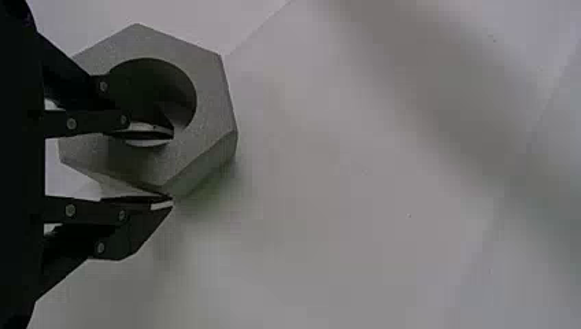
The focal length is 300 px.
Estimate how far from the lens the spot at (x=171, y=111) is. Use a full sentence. The spot at (x=171, y=111) is at a depth of 203 mm.
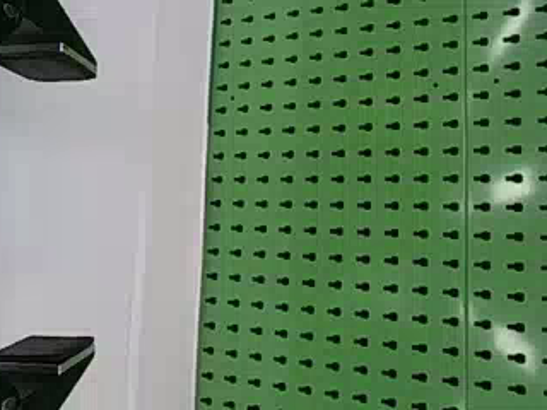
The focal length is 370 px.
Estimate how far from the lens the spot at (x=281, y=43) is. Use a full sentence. The spot at (x=281, y=43) is at a depth of 795 mm.
